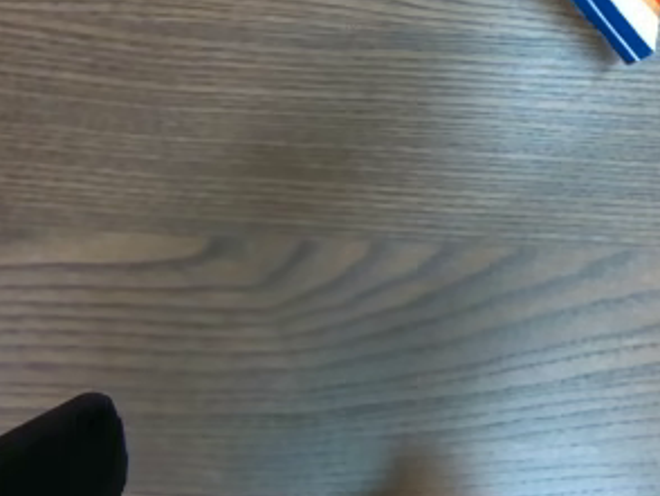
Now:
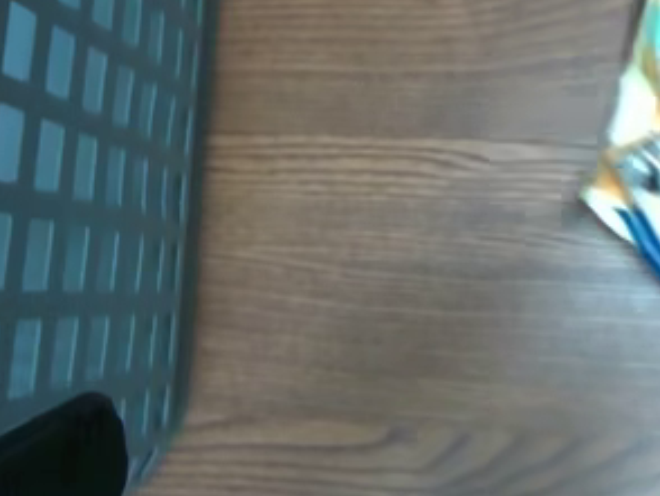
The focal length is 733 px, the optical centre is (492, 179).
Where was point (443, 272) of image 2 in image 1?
[271, 39]
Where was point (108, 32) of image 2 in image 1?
out of view
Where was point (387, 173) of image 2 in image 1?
out of view
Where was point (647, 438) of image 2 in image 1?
[531, 243]
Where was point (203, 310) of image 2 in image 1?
out of view
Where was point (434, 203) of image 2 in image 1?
out of view
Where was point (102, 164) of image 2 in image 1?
out of view
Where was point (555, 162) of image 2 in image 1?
out of view
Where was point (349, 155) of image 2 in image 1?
out of view
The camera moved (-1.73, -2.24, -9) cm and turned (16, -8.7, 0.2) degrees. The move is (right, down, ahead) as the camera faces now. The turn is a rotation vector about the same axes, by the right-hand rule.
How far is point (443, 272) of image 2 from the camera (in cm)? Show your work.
In image 1: (271, 39)
Lens distortion: small
Corrected for the turn = (271, 39) rotated by (-16, 8.7, -0.2) degrees = (391, 248)
Parallax in x = 391 - 443 = -52 px
Pixels from centre = 391 - 492 = -101 px
Depth = (focal length × move right - pixels from centre × move ahead) / parallax = (733 × (-1.73) - (-101) × (-9)) / (-52) = (-1268.09 - 909) / (-52) = -2177.09 / (-52) = 41.9 cm
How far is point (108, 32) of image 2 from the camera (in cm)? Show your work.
In image 1: out of view, so can't triangulate
Estimated depth ≈ 30.8 cm
